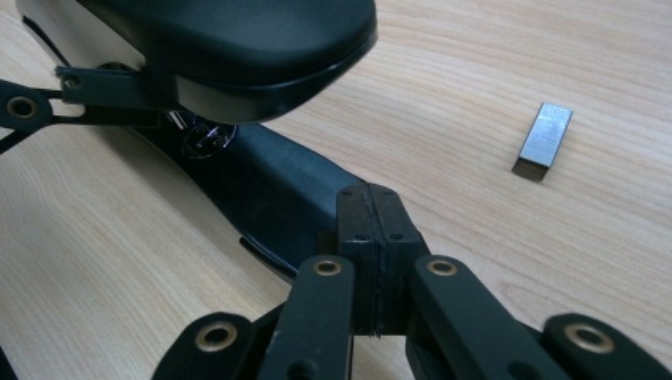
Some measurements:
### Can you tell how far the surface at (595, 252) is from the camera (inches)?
Approximately 4.9 in.

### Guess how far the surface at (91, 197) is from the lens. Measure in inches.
Approximately 6.8 in.

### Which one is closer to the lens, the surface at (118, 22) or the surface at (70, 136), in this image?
The surface at (118, 22).

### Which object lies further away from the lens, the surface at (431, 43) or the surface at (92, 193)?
The surface at (431, 43).

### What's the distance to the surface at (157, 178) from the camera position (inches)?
Approximately 6.9 in.

